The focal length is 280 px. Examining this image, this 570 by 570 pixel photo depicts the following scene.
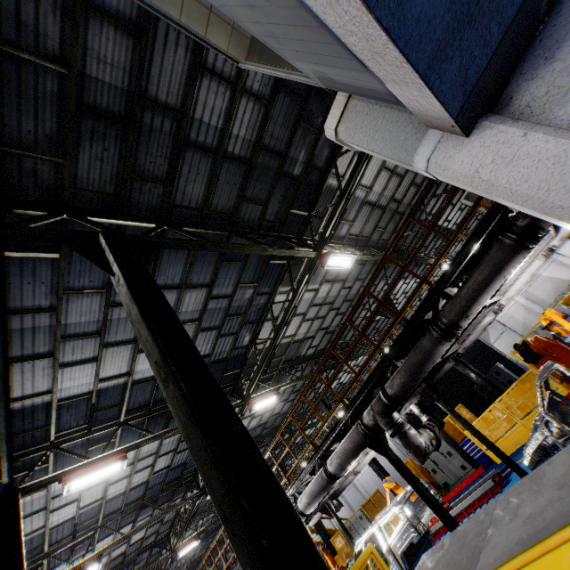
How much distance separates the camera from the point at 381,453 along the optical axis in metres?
7.01

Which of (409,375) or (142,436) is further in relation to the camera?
(142,436)

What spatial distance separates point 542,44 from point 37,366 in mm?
10189

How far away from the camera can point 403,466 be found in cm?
672

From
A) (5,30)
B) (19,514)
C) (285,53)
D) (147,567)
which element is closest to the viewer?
(285,53)

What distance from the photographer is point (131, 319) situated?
3.98m

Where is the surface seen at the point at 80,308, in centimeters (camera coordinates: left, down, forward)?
(492, 57, 686)

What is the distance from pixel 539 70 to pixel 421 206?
13407mm

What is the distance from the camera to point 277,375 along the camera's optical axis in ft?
49.3

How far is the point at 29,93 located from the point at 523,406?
16.5 meters

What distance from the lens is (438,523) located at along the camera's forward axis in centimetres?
1042

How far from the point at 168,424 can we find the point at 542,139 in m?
13.8

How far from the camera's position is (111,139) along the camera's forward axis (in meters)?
5.36

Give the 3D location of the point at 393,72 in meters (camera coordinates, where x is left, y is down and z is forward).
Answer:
(-0.67, -1.32, 1.78)

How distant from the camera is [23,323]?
6.27 meters

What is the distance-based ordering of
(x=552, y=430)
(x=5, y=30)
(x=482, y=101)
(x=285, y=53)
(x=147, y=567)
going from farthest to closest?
1. (x=147, y=567)
2. (x=552, y=430)
3. (x=5, y=30)
4. (x=285, y=53)
5. (x=482, y=101)

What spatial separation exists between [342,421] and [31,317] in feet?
26.1

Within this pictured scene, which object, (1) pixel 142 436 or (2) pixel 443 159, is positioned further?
(1) pixel 142 436

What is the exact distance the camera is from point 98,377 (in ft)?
27.1

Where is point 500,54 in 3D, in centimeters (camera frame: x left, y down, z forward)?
(-153, -164, 203)

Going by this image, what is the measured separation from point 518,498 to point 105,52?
7054 millimetres

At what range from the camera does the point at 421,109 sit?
2.25 m
